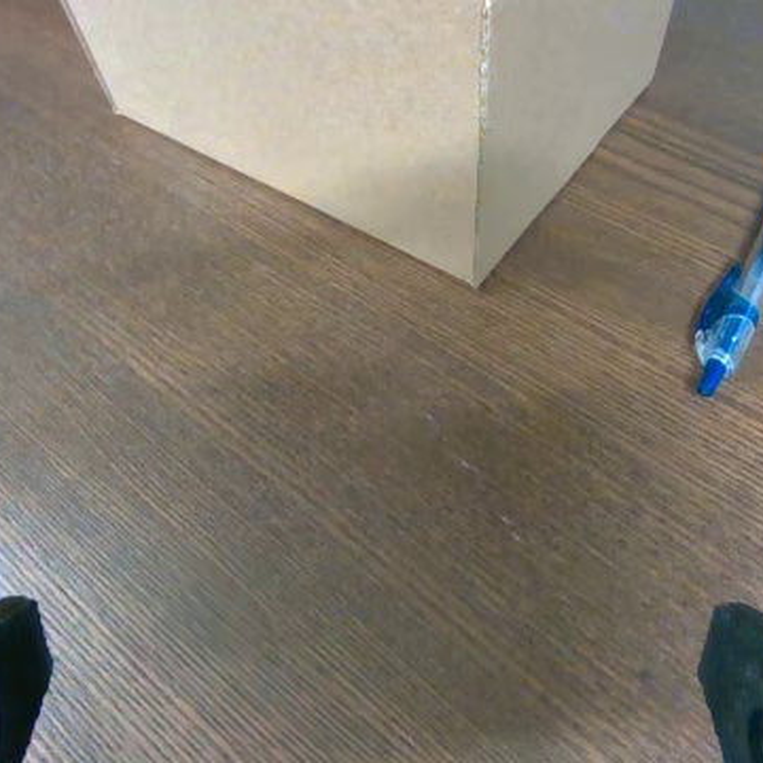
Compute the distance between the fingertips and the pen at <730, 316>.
approximately 171 millimeters
